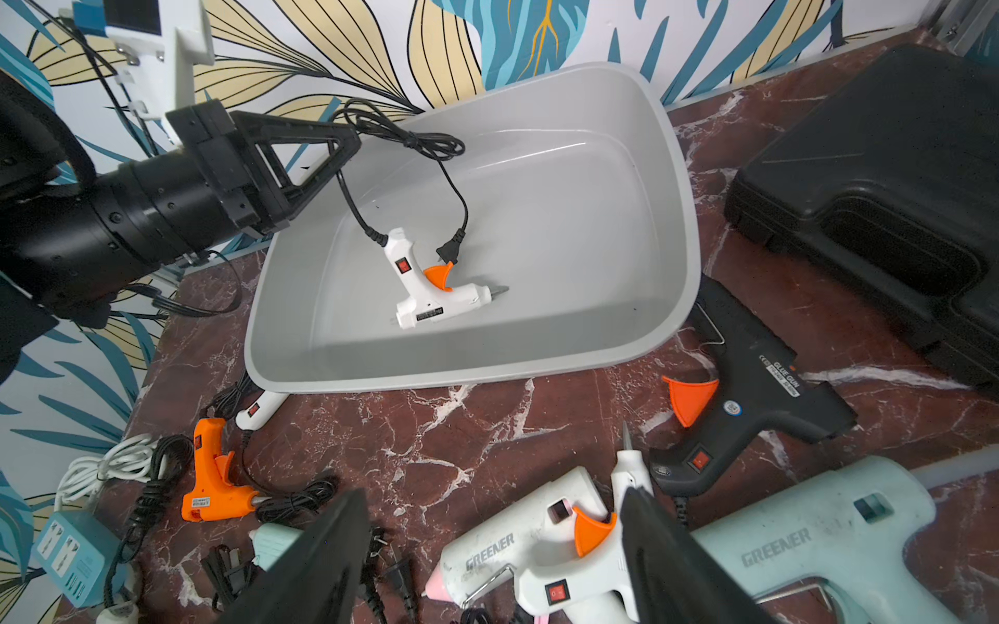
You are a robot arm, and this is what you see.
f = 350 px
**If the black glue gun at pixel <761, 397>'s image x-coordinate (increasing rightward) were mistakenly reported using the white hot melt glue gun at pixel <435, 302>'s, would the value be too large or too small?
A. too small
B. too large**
A. too small

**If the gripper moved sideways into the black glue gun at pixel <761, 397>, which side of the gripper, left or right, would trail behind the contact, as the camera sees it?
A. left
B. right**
A. left

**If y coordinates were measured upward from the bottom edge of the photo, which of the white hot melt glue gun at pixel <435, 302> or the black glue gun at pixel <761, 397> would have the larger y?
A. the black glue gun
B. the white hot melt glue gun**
B. the white hot melt glue gun

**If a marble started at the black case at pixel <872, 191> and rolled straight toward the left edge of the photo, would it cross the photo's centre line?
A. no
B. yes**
B. yes

